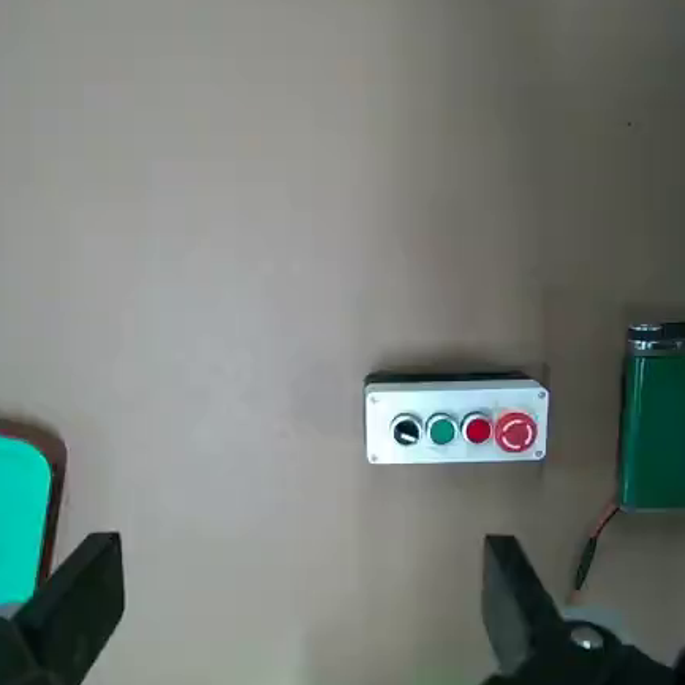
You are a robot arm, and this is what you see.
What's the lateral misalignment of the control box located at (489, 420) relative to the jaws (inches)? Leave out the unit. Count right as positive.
5.5

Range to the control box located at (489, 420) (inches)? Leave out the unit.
22.4

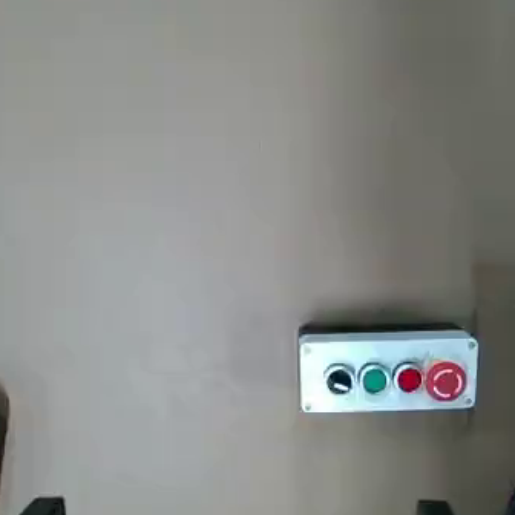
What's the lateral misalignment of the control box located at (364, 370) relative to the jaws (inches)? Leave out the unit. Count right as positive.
3.3

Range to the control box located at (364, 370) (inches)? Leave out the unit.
22.3

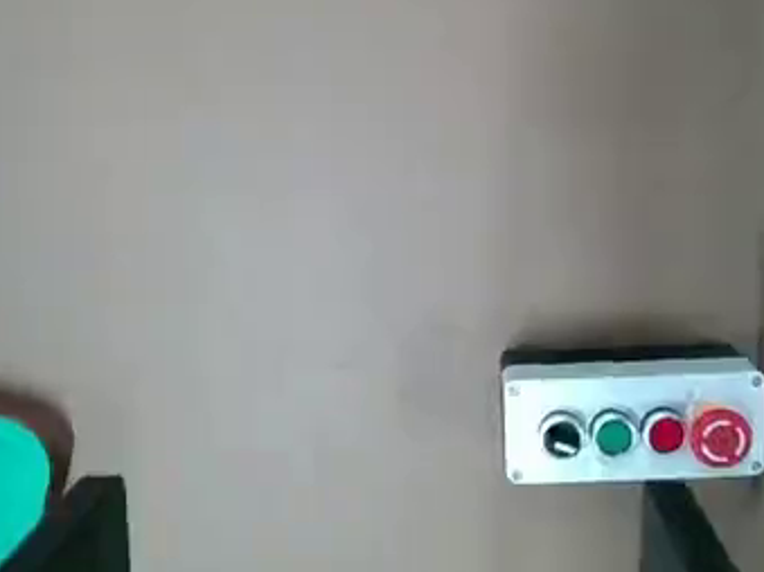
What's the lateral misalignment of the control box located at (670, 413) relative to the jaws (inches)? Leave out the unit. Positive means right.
6.0

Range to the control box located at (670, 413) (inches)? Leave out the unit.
22.0

